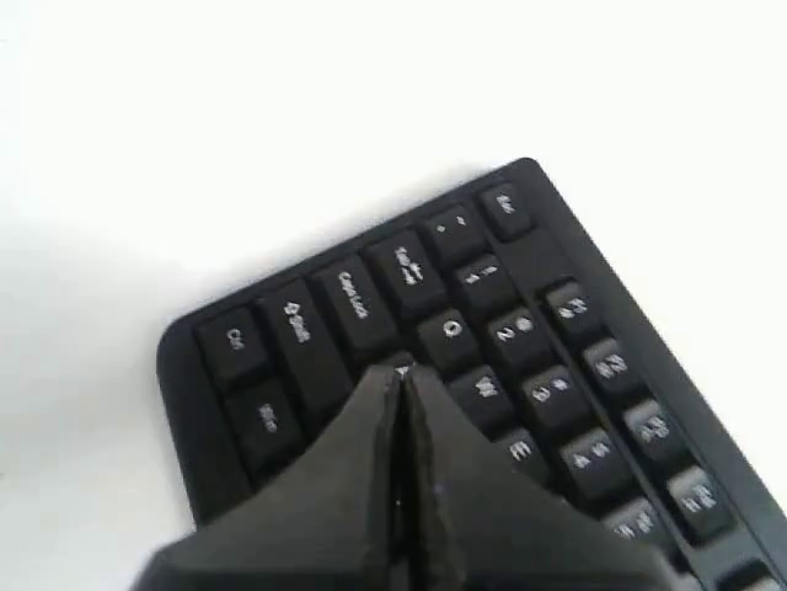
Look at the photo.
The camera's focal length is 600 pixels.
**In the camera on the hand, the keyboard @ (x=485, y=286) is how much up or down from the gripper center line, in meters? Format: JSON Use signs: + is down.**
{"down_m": -0.006}

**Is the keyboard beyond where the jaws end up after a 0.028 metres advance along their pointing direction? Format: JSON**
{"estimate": true}

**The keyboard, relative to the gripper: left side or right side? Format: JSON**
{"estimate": "right"}

